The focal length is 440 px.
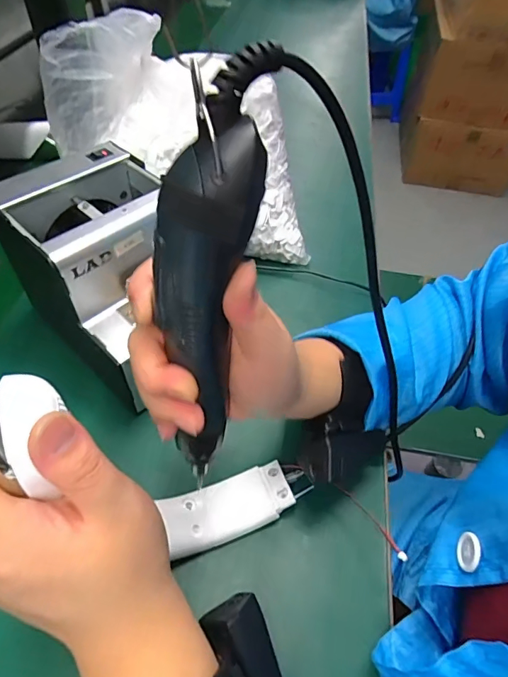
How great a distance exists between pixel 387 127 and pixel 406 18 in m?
0.541

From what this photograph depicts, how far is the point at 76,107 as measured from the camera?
0.455 meters

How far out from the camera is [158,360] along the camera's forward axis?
22.0 cm

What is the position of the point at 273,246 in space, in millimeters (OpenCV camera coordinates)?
(23, -109, 506)

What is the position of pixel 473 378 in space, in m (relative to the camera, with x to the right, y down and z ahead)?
(0.176, 0.032, 0.349)

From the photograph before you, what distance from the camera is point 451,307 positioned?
0.352 meters

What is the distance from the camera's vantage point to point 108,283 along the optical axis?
352mm

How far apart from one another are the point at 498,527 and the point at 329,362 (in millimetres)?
129

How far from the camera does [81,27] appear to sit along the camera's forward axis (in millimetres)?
421

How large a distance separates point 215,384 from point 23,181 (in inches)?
10.29

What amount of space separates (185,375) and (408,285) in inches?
30.88

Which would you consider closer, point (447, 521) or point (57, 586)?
point (57, 586)

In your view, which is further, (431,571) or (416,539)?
(416,539)

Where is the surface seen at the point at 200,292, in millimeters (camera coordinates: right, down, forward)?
(-24, -21, 195)

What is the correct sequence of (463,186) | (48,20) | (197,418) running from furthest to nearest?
(463,186), (48,20), (197,418)

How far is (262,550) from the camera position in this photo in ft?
1.088

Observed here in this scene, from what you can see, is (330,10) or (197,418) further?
(330,10)

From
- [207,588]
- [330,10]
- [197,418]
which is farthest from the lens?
[330,10]

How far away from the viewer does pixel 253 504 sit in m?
0.329

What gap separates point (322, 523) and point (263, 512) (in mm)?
51

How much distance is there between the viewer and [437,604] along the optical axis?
10.62 inches

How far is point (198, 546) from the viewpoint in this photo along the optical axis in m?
0.314

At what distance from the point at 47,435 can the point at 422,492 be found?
0.456m
